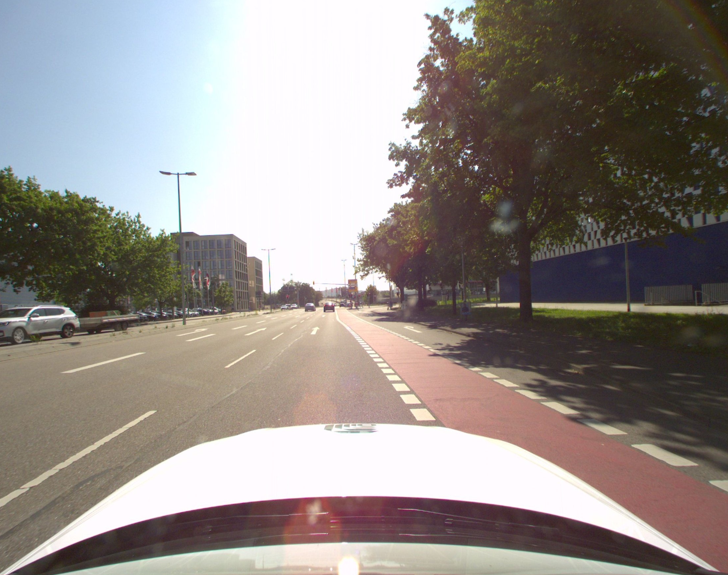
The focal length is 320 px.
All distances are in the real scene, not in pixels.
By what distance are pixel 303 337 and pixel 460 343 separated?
262 inches

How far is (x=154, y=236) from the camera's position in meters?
35.2

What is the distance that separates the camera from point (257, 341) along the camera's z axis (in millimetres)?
13061

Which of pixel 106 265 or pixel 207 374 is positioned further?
pixel 106 265

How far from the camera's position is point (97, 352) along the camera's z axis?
9.93 meters

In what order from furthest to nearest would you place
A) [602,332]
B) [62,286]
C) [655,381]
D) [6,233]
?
1. [62,286]
2. [6,233]
3. [602,332]
4. [655,381]

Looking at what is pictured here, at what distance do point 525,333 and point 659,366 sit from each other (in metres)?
6.79

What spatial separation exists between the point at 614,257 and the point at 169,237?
42.8 meters

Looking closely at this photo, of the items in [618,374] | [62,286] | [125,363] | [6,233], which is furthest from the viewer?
[62,286]

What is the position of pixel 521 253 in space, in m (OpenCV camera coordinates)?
(7.91, -1.65, 16.83)

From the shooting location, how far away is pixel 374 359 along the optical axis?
8.59m

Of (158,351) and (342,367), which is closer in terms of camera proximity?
(342,367)

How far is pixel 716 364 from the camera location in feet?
21.6

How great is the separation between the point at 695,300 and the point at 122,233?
49772 millimetres

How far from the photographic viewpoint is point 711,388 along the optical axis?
508 cm

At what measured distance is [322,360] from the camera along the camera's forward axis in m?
8.40

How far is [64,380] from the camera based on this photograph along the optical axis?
617cm

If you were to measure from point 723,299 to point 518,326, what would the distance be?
49.3 feet

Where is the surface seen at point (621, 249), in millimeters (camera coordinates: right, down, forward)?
(20927, -3009, 27696)

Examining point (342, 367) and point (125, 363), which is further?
point (125, 363)

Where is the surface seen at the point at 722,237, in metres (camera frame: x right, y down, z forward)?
(21.57, -2.93, 20.82)

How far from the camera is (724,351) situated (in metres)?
7.85

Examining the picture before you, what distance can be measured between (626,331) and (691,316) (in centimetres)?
460
